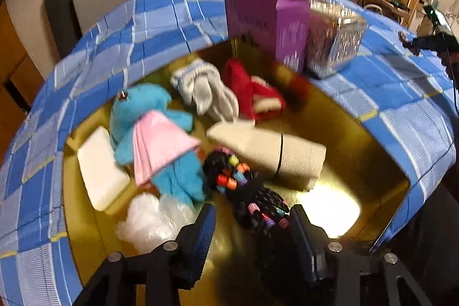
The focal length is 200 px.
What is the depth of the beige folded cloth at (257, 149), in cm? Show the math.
Physical span ≈ 10.1 cm
Opposite edges: (206, 133), (321, 171)
Span in pixels = sqrt((321 - 206)^2 + (171 - 133)^2) = 121 px
Distance from the camera = focal length * physical span / span in pixels = 200 * 10.1 / 121 = 16.7 cm
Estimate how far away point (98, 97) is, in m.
0.273
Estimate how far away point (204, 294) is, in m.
0.133
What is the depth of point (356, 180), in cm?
17.8
